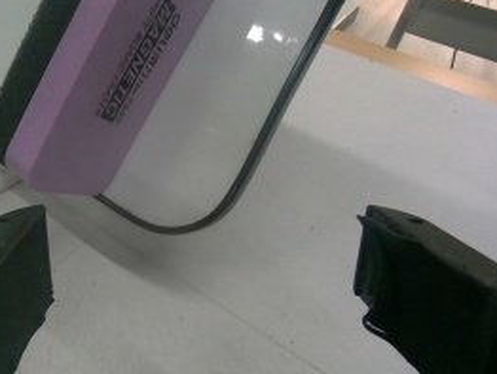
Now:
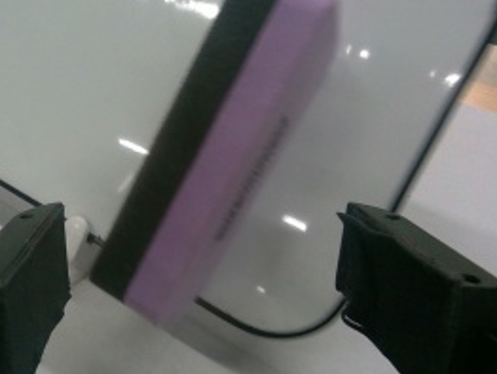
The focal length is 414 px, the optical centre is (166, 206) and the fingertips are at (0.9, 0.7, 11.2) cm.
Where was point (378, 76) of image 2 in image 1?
out of view
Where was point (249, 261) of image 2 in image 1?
[151, 158]
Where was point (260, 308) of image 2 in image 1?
[156, 203]
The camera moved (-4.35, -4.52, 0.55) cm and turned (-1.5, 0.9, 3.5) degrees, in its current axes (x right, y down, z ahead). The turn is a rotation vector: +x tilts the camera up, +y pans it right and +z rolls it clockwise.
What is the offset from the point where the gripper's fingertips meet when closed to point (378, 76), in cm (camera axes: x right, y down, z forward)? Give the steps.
Same point in image 1: out of view, so can't triangulate
Depth ≈ 14.4 cm
Right of the camera = (x - centre x) · depth / focal length = (378 - 166) · 14.4 / 414 = 7.4 cm
Down from the camera = (y - centre y) · depth / focal length = (76 - 206) · 14.4 / 414 = -4.5 cm
From the fingertips = (right, down, depth) - fingertips = (7.4, -4.5, 14.4) - (0.9, 0.7, 11.2) = (6.5, -5.2, 3.2) cm
Between the fingers? no
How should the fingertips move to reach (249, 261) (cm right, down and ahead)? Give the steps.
Same point in image 1: (151, 158)
Lens distortion: small
Without the rotation = (151, 158) rotated by (1.5, -0.9, -3.5) degrees = (141, 148)
Parallax in y = 148 - 261 = -113 px
Pixels from centre = 148 - 206 = -58 px
Depth = (focal length · move down - pixels from centre · move ahead) / parallax = (414 · (-4.52) - (-58) · 0.55) / (-113) = (-1871.28 - (-31.9)) / (-113) = -1839.38 / (-113) = 16.3 cm
Right of the camera = (x - centre x) · depth / focal length = (249 - 166) · 16.3 / 414 = 3.3 cm
Down from the camera = (y - centre y) · depth / focal length = (261 - 206) · 16.3 / 414 = 2.2 cm
From the fingertips = (right, down, depth) - fingertips = (3.3, 2.2, 16.3) - (0.9, 0.7, 11.2) = (2.4, 1.5, 5.1) cm
Between the fingers? no
